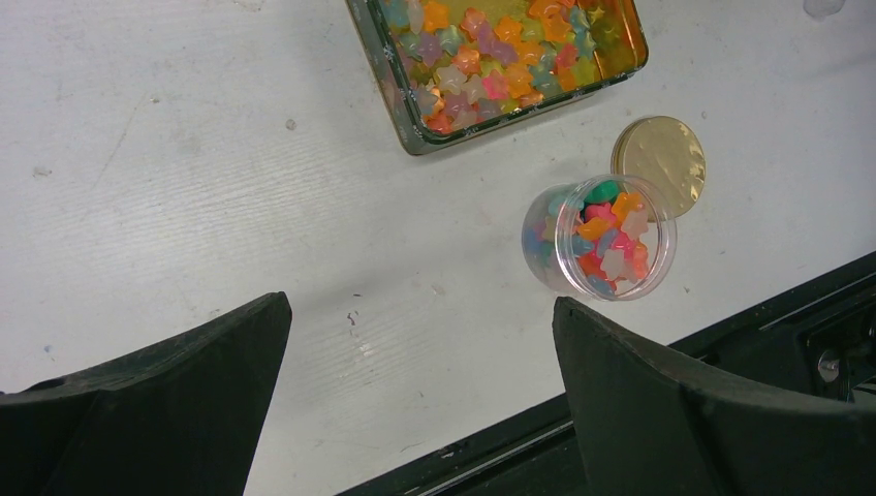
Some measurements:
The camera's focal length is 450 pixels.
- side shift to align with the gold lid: right by 18 cm
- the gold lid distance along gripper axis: 21 cm
